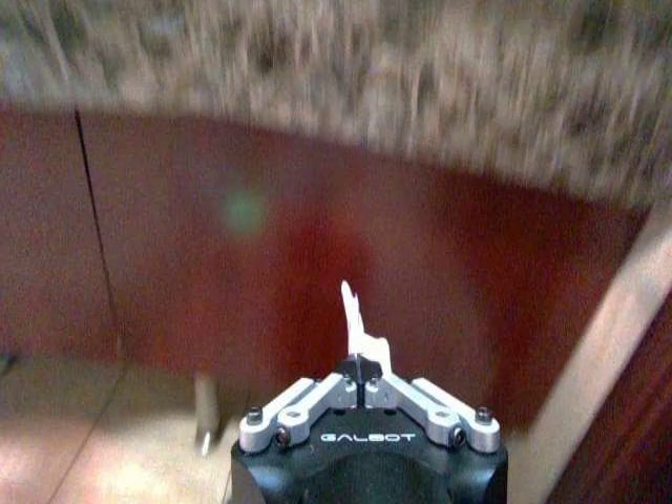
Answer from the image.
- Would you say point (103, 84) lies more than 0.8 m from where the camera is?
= Nope
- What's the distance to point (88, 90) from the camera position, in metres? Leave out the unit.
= 0.35
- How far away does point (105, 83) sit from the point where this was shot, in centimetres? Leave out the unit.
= 35
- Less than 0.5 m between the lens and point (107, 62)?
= Yep
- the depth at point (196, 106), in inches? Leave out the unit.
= 15
